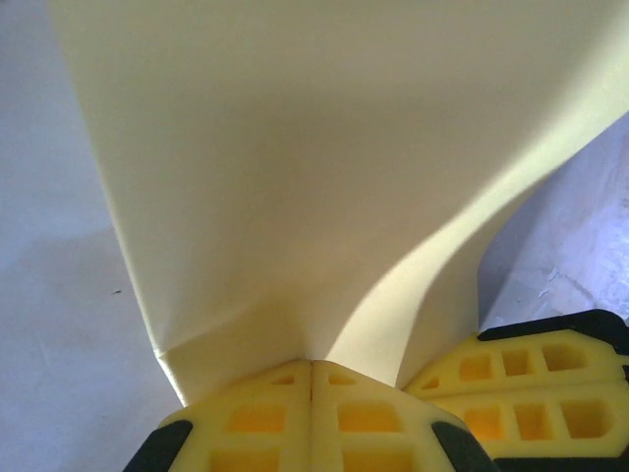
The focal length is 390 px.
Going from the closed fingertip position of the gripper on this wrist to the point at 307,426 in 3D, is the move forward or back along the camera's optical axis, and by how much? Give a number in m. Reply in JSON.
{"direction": "back", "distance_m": 0.031}

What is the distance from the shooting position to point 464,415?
0.102 m

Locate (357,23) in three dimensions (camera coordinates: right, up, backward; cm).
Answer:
(0.9, 4.0, -7.2)

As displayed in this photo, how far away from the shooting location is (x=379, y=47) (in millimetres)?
76

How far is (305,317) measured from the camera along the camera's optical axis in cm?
8.7

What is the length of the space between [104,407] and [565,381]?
4.18 inches

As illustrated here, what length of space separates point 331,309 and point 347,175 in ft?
0.103

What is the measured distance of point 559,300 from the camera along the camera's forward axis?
0.645 ft

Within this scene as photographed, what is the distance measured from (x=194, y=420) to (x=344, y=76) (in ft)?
0.220

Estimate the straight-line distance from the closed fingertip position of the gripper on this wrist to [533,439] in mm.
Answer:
58

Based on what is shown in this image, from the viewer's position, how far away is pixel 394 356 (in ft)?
0.375

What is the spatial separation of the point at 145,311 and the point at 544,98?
131 millimetres

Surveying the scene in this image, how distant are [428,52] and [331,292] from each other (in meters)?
0.057

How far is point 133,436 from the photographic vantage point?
7.1 centimetres

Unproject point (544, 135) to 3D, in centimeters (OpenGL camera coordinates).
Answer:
(8.1, 3.6, -13.1)

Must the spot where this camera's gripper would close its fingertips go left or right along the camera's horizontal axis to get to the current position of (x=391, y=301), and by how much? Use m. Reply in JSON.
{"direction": "right", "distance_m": 0.022}

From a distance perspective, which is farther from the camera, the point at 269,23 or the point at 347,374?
the point at 347,374

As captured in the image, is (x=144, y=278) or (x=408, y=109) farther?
(x=408, y=109)

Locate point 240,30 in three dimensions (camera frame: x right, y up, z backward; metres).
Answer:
(-0.010, 0.032, -0.058)

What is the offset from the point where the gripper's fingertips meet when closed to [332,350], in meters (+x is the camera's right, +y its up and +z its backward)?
(0.005, 0.007, -0.003)

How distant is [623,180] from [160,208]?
241mm

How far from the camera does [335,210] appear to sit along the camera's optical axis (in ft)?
0.271

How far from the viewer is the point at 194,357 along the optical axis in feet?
0.237

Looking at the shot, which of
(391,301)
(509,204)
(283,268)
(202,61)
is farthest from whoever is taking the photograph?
(509,204)

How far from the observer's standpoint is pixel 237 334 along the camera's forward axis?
7.7cm

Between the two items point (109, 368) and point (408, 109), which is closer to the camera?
point (109, 368)

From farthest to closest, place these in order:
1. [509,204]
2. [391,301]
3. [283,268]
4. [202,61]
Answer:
1. [509,204]
2. [391,301]
3. [283,268]
4. [202,61]
